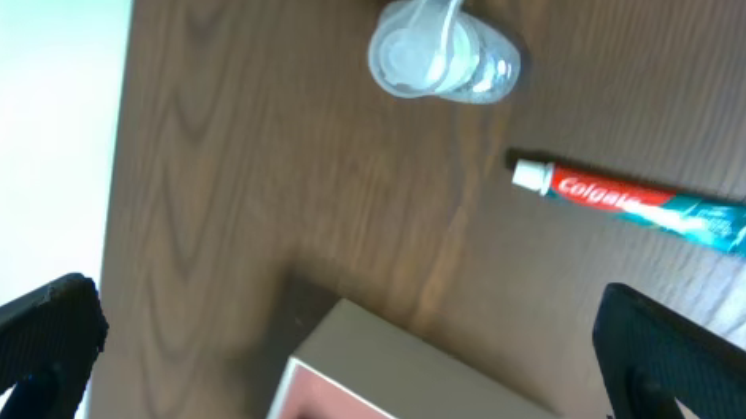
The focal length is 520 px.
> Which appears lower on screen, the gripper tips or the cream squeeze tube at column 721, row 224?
the gripper tips
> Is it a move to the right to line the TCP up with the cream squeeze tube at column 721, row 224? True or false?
true
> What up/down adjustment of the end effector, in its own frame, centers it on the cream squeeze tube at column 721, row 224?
4.2in down
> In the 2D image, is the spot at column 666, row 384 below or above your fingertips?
below
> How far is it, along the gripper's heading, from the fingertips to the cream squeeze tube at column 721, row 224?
7.5in
